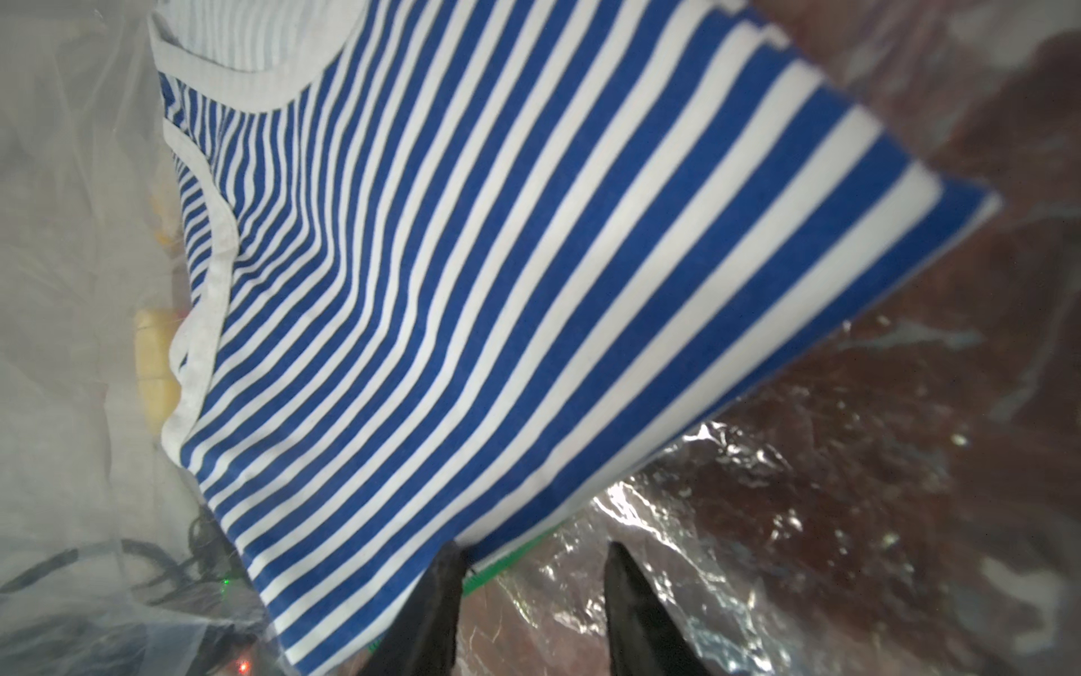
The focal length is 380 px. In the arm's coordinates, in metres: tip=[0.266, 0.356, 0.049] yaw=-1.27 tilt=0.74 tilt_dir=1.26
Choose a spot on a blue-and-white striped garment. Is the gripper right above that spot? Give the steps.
Blue-and-white striped garment: pixel (531, 219)
Spot straight below the gripper: (599, 498)
Offset right in the image ~ 0.005 m (measured parallel to the ground, though from here the point appears left of the landing spot)
Offset up in the image ~ 0.076 m
Image right, in the arm's axes = (cos(yaw), sin(yaw)) = (cos(-1.27), sin(-1.27)) = (0.296, -0.955)
Image up, in the arm's axes = (-sin(yaw), cos(yaw)) = (0.955, 0.296)
Move = offset right * image right + offset up * image up = 0.005 * (0.296, -0.955) + 0.076 * (0.955, 0.296) = (0.074, 0.018) m
Goal = tip + move = (0.266, 0.356) + (0.074, 0.018) = (0.340, 0.374) m
Length of the move = sqrt(0.074**2 + 0.018**2) = 0.076 m
Lined up (within 0.02 m)? 0.076 >= 0.02, so no
